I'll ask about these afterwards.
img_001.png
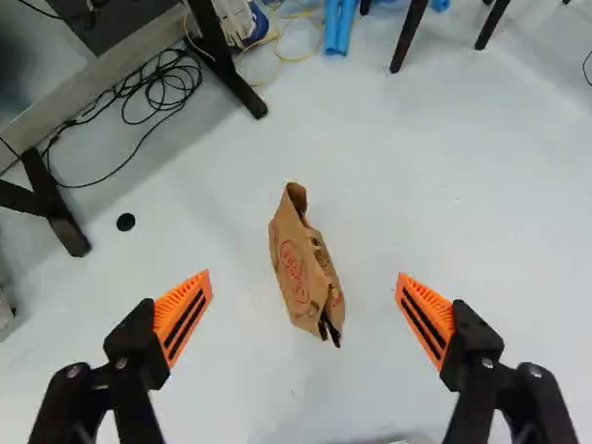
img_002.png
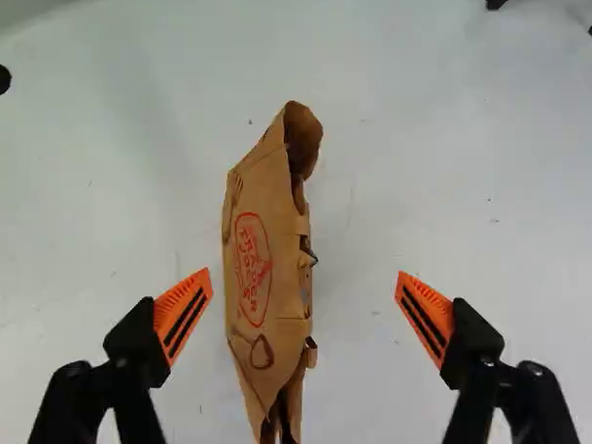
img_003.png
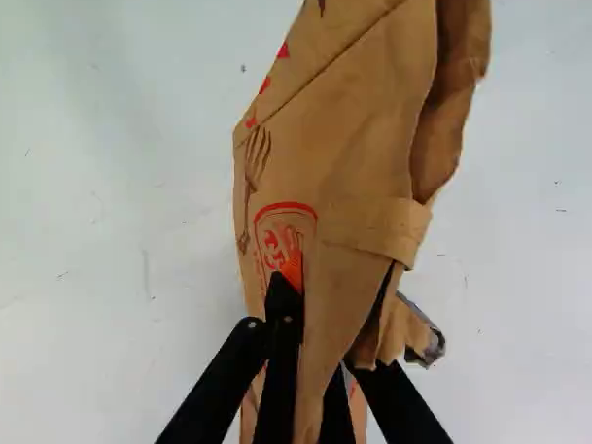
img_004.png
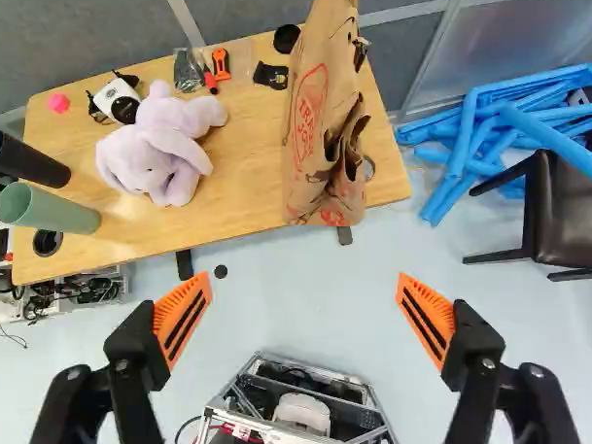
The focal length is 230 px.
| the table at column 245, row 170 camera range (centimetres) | 60.9 |
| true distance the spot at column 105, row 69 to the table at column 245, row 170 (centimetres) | 62.3 |
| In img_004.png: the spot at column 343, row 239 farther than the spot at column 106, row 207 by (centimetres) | 58.6 |
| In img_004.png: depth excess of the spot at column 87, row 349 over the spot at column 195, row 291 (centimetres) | 108.6 |
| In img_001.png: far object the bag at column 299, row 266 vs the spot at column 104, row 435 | spot at column 104, row 435 |
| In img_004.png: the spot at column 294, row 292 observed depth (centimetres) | 119.7 |
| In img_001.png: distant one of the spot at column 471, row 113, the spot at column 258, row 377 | spot at column 471, row 113 |
